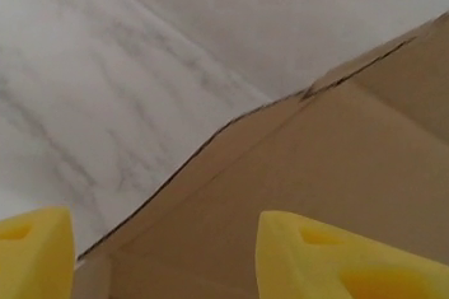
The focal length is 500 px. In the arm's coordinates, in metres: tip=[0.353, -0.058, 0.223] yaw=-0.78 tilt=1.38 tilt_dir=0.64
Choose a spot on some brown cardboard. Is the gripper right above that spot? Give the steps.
Brown cardboard: at (422, 148)
Going straight down, the gripper lands: below the image
Error right in the image ~ 0.143 m
Error up in the image ~ 0.092 m
Image right, in the arm's axes = (cos(yaw), sin(yaw)) = (cos(-0.78), sin(-0.78)) = (0.711, -0.703)
Image up, in the arm's axes = (-sin(yaw), cos(yaw)) = (0.703, 0.711)
Move = error right * image right + error up * image up = 0.143 * (0.711, -0.703) + 0.092 * (0.703, 0.711) = (0.166, -0.035) m
Target = tip + move = (0.353, -0.058) + (0.166, -0.035) = (0.519, -0.093) m
Length of the move = sqrt(0.166**2 + (-0.035)**2) = 0.170 m
Lined up (within 0.02 m)? 0.170 >= 0.02, so no
